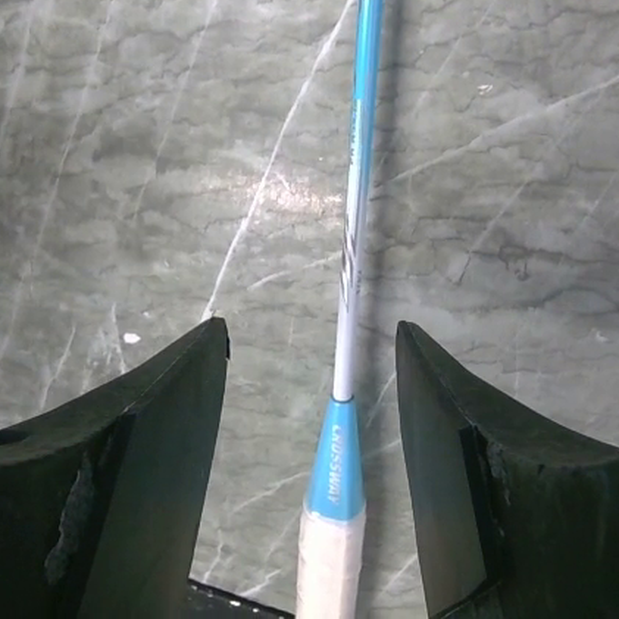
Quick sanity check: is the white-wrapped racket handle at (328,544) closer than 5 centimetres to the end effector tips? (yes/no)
No
